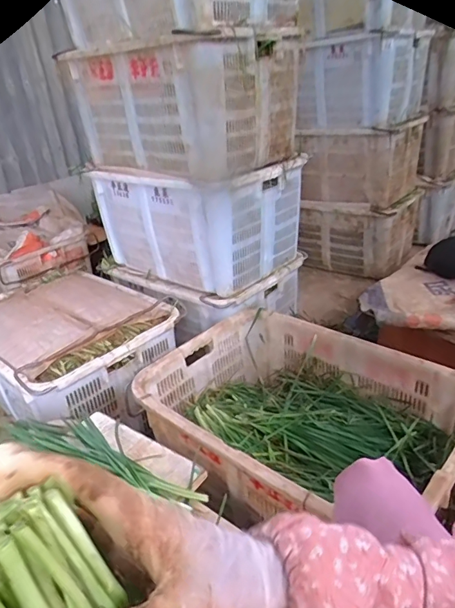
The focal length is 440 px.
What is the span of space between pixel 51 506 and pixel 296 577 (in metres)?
0.143

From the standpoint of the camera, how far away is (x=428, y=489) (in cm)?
72.4

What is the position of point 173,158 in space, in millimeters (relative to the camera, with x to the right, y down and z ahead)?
(-163, -439, 1345)

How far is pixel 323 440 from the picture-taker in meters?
0.978

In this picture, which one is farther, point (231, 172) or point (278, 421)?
point (231, 172)

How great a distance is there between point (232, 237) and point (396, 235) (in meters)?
1.540

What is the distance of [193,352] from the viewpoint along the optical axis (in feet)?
4.008

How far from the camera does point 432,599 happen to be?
0.999ft

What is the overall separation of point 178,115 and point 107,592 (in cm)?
122.5

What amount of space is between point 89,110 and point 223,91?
1.935ft

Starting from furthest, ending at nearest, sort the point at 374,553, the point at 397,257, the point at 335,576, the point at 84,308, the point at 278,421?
the point at 397,257
the point at 84,308
the point at 278,421
the point at 374,553
the point at 335,576

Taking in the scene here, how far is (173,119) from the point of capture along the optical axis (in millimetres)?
1270

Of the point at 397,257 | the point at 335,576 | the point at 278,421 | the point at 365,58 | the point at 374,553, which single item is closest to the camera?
the point at 335,576

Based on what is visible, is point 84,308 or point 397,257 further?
point 397,257

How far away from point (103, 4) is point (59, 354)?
101.1 centimetres

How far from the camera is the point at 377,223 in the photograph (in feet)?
7.980

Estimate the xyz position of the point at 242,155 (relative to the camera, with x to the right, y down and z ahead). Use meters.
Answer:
(0.043, -0.434, 1.304)

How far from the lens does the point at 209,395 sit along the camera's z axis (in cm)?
127.8

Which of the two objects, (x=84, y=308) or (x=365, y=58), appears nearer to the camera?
(x=84, y=308)

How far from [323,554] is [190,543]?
0.085 m

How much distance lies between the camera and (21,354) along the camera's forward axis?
122.6 cm

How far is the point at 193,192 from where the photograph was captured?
127.2cm

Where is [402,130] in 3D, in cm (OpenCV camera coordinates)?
(87.3, -86.3, 222.0)
